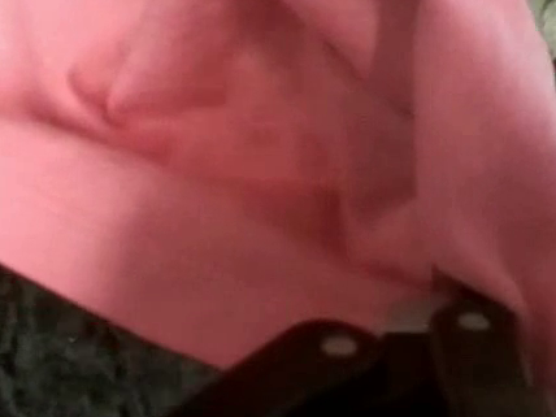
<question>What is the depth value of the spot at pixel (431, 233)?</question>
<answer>approximately 14.2 cm</answer>
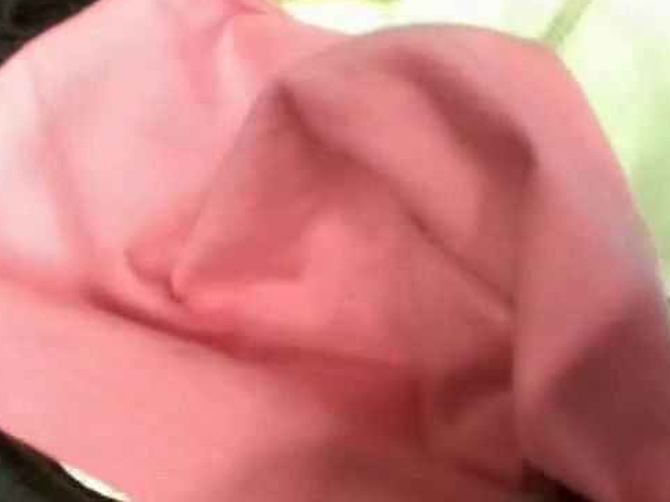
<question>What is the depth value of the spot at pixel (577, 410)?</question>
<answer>approximately 13.6 cm</answer>
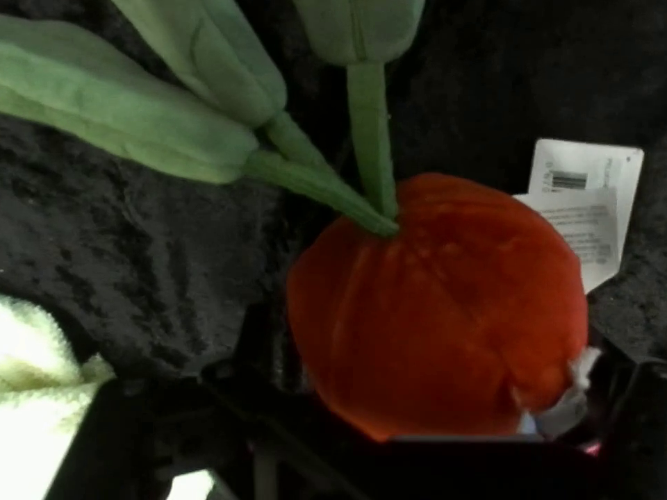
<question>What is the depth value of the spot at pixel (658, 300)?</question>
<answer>approximately 18.8 cm</answer>
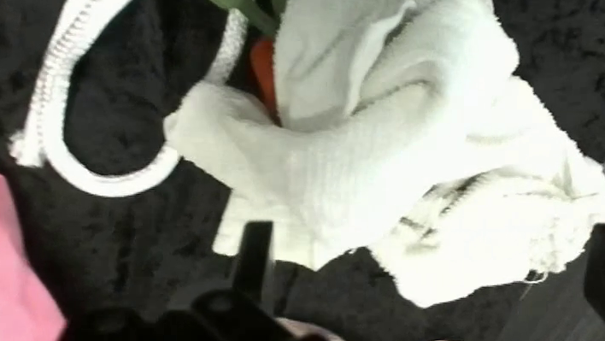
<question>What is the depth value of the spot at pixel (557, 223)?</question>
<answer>approximately 44.9 cm</answer>
